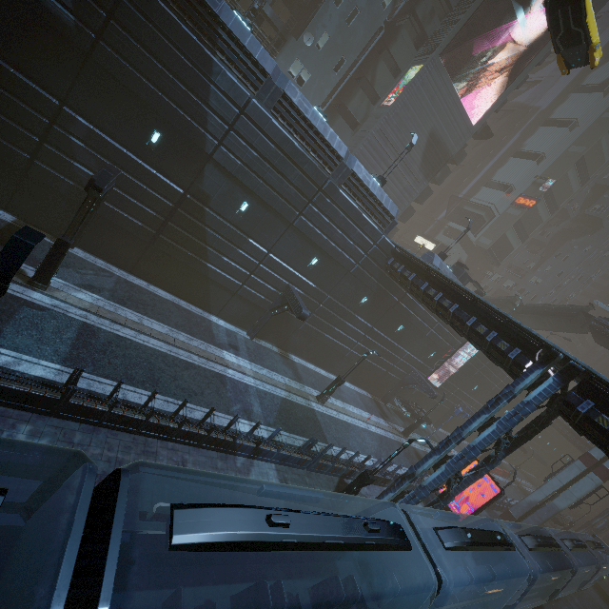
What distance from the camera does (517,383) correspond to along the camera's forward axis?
44.4 ft

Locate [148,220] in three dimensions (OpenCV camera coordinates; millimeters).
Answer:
(-8590, -4650, 16812)

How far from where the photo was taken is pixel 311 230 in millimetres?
20156

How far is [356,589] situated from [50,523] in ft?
19.6

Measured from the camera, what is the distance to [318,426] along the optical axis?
19391 mm

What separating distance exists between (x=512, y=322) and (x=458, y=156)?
96.3 ft

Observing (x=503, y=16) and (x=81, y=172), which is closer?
(x=81, y=172)

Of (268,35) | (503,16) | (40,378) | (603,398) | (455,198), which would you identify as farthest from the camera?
(455,198)

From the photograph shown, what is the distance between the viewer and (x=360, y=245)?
71.9 feet

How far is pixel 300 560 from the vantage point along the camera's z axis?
288 inches

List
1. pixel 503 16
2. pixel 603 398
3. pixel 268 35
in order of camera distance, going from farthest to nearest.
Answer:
1. pixel 503 16
2. pixel 268 35
3. pixel 603 398

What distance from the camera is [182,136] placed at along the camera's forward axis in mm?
15492

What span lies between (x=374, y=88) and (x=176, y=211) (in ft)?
81.4

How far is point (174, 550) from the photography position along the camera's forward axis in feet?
13.3

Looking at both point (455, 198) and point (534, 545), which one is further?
point (455, 198)

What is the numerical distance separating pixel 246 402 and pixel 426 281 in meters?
13.4

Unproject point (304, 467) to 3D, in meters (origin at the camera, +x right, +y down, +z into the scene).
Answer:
(-0.02, 8.07, 15.06)

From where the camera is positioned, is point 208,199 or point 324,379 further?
point 324,379

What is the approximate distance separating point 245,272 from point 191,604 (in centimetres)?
1699

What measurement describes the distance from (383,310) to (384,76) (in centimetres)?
2290

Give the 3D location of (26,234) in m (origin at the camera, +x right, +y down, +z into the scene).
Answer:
(-5.28, -1.33, 5.78)

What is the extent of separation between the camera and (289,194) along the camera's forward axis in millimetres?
18484

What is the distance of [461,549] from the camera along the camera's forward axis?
918 centimetres
